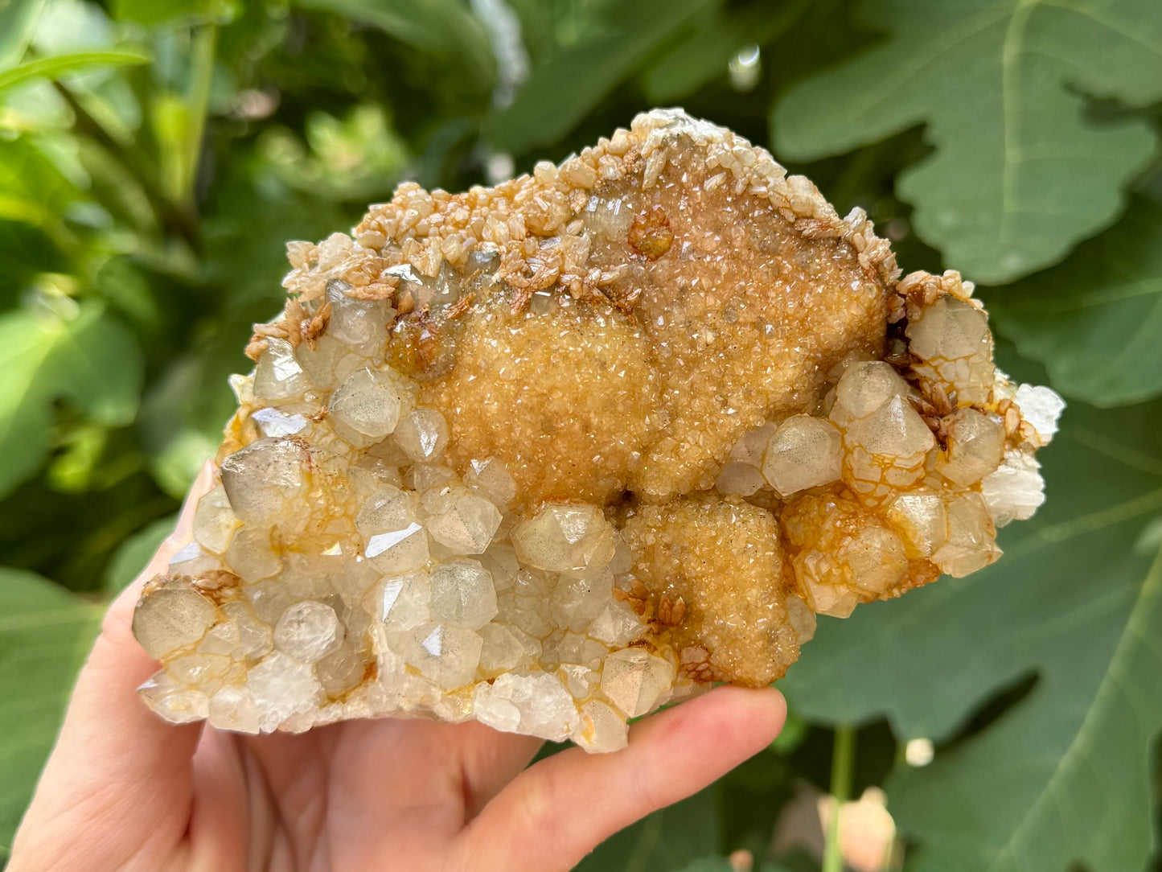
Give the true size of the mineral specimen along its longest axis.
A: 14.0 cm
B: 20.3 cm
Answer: A
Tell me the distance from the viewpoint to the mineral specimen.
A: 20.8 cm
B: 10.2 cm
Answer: A
